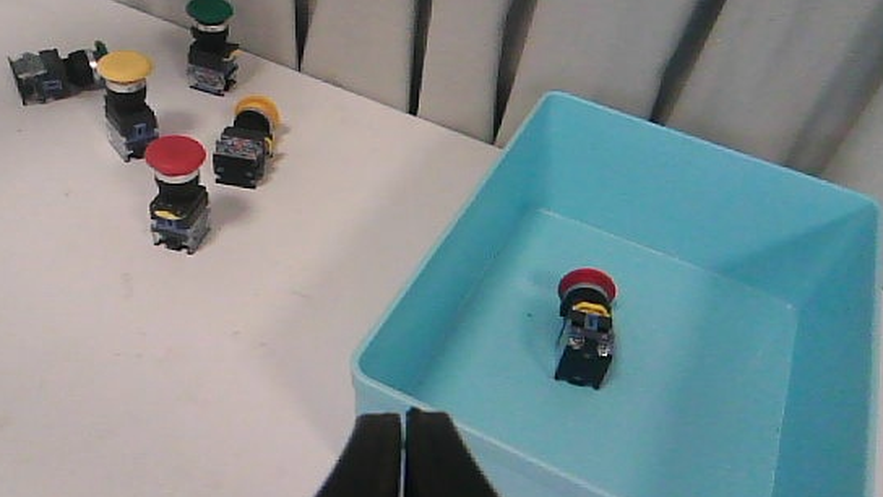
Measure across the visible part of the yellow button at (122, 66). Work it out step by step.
Real span ≈ 3.7 cm
Opposite edges: (98, 66), (151, 66)
Span in pixels = 151 - 98 = 53 px
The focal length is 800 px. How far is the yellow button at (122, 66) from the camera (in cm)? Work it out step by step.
Distance = focal length · real span / span in pixels = 800 · 3.7 / 53 = 55.8 cm
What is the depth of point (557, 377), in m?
0.510
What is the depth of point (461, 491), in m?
0.089
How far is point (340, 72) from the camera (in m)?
0.733
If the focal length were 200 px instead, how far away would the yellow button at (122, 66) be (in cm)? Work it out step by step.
Distance = focal length · real span / span in pixels = 200 · 3.7 / 53 = 14.0 cm
